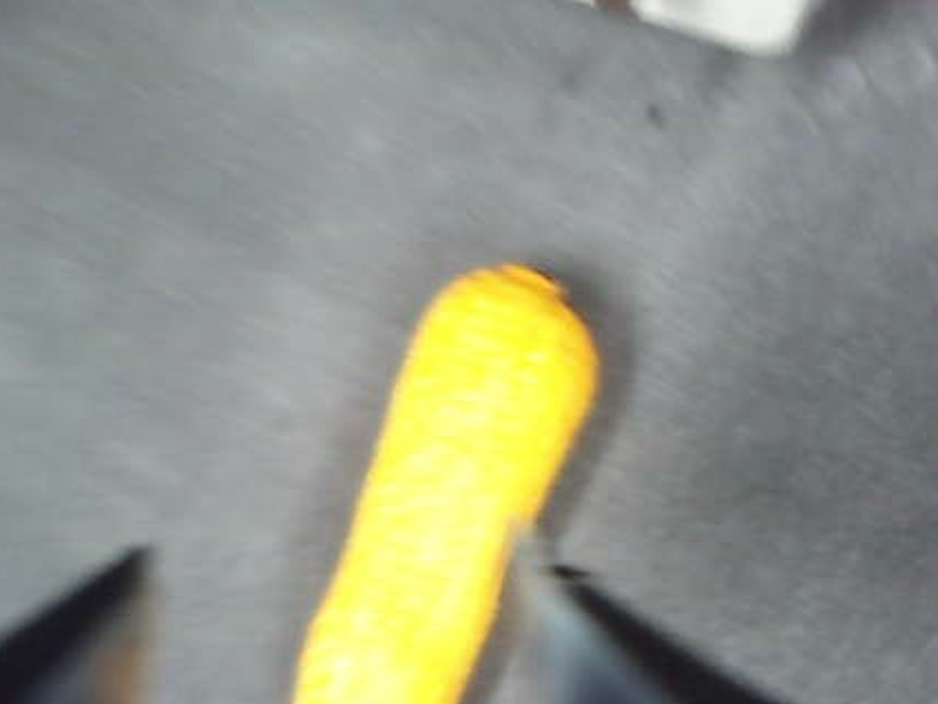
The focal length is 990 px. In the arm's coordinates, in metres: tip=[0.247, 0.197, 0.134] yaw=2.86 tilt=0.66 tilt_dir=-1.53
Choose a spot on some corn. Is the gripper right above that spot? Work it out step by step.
Corn: pixel (441, 541)
Where the gripper would land: (434, 596)
Gap right in the picture ≈ 0.002 m
Gap up in the picture ≈ 0.012 m
Picture right, in the arm's axes = (cos(yaw), sin(yaw)) = (cos(2.86), sin(2.86)) = (-0.961, 0.278)
Picture up, in the arm's axes = (-sin(yaw), cos(yaw)) = (-0.278, -0.961)
Move = gap right * picture right + gap up * picture up = 0.002 * (-0.961, 0.278) + 0.012 * (-0.278, -0.961) = (-0.005, -0.011) m
Goal = tip + move = (0.247, 0.197) + (-0.005, -0.011) = (0.242, 0.186) m
Length of the move = sqrt((-0.005)^2 + (-0.011)^2) = 0.012 m
Lined up (within 0.02 m)? 0.012 < 0.02, so yes
